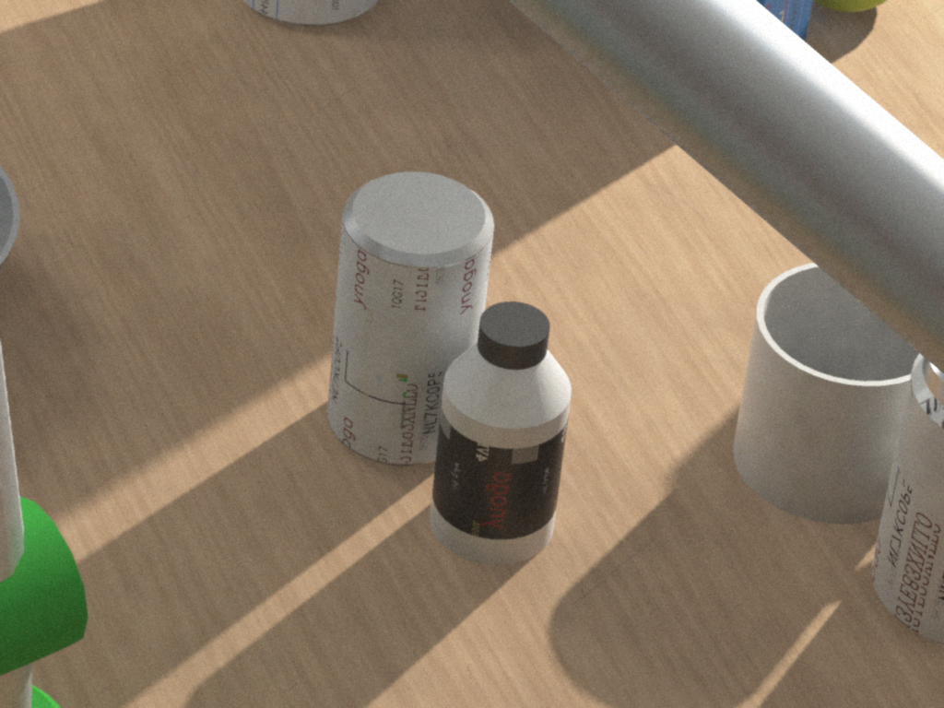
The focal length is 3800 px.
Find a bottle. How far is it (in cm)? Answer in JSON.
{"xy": [501, 441], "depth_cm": 161.8}
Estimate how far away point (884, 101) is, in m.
1.96
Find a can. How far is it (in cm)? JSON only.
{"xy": [405, 310], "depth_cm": 164.5}
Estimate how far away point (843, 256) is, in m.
1.12
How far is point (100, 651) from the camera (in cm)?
160.3
